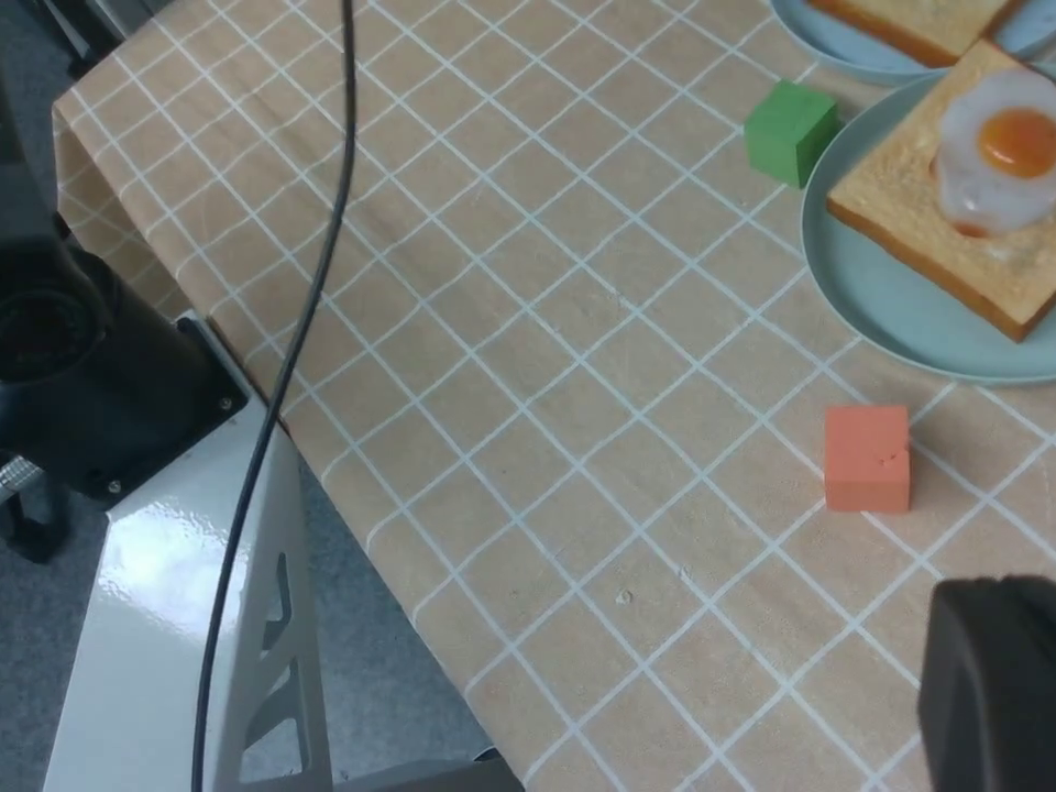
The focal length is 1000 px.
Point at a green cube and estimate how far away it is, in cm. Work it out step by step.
Location: (791, 124)
Endpoints: (754, 110), (822, 151)
Apparent size = √((822 − 754)² + (151 − 110)²) = 79 px
True size ≈ 4.1 cm
Distance from the camera = focal length × true size ÷ apparent size = 1000 × 4.1 ÷ 79 = 51.9 cm
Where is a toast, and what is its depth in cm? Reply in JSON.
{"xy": [1005, 273], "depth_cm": 46.0}
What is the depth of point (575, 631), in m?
0.454
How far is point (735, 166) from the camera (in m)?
0.555
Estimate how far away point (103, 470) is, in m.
0.523
